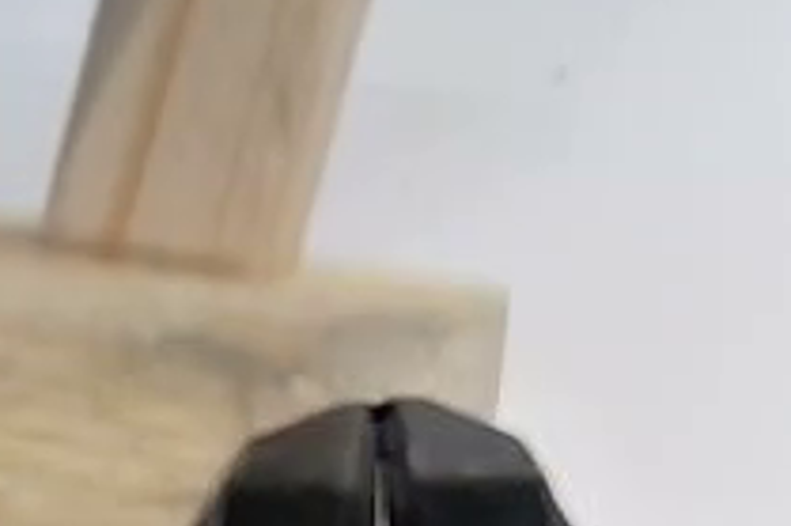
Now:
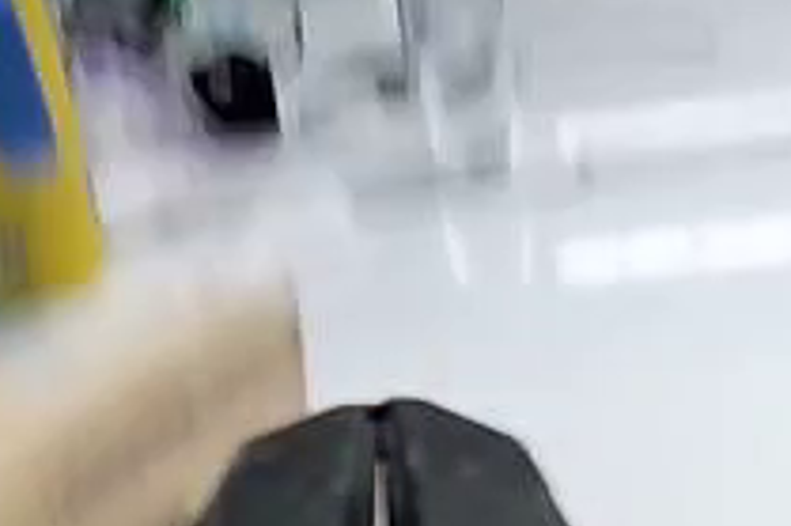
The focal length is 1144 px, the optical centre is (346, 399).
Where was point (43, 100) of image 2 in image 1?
out of view
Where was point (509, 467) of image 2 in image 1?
on the gripper
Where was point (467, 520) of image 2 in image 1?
on the gripper
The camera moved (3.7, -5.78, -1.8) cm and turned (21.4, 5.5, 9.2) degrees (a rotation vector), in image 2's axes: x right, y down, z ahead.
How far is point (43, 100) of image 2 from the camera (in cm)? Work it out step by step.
Same point in image 1: out of view, so can't triangulate
Depth ≈ 54.0 cm
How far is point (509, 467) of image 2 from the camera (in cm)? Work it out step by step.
Same point in image 1: it moves with the camera, so can't triangulate
Depth ≈ 8.2 cm
